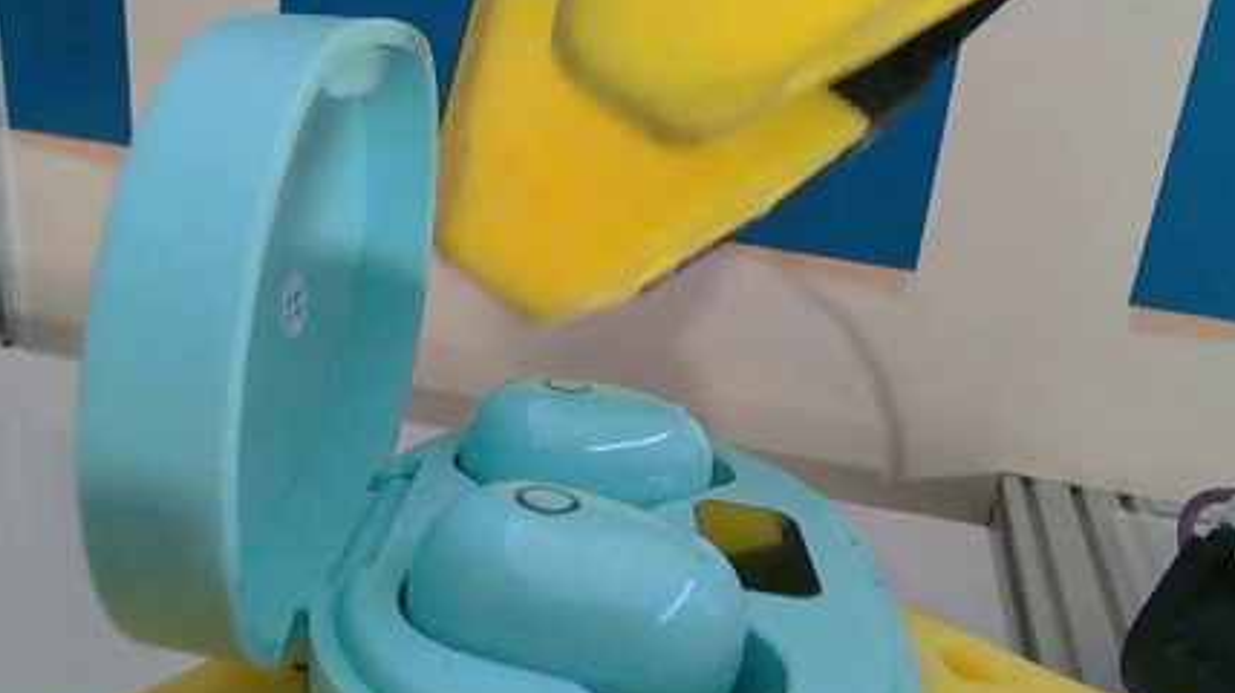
Measure longest side of the seated cyan earbud at (543, 578). Answer: 2.1 cm
How far from the camera would you say the lid is? Answer: 8.4 cm
Depth estimate for the seated cyan earbud at (543, 578), please. Answer: 6.6 cm
